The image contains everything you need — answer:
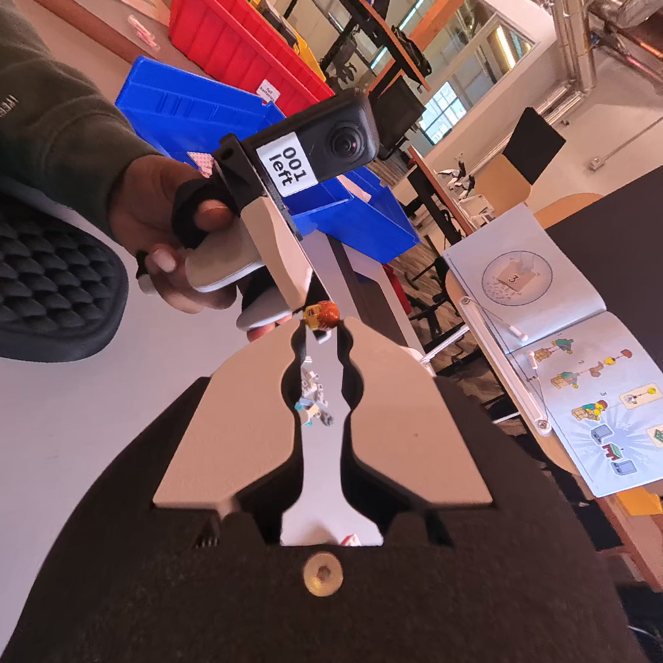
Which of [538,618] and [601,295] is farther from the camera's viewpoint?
[601,295]

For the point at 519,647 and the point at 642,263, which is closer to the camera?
the point at 519,647

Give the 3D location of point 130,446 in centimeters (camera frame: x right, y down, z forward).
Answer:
(-4.6, 2.6, 7.2)

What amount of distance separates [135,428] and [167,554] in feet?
0.714

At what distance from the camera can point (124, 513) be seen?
5.9cm

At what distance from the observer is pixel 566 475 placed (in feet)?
4.671

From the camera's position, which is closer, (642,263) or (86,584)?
(86,584)

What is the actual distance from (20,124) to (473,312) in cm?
49.8

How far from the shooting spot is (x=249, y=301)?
20.6 cm

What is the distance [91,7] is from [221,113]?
0.227 metres

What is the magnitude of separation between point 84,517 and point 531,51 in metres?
5.987

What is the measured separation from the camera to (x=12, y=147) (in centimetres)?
22.2

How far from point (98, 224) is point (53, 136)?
5.8 cm

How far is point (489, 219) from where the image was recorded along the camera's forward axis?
6.691 feet

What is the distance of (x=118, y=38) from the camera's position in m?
0.494

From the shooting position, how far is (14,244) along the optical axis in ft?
0.752

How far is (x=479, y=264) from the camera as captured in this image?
498 mm

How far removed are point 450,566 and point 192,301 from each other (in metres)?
0.199

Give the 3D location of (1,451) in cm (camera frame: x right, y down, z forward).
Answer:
(-18.8, 6.9, 17.9)

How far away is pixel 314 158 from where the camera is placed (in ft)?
0.770

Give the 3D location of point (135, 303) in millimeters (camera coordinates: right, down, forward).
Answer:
(-176, -24, 292)
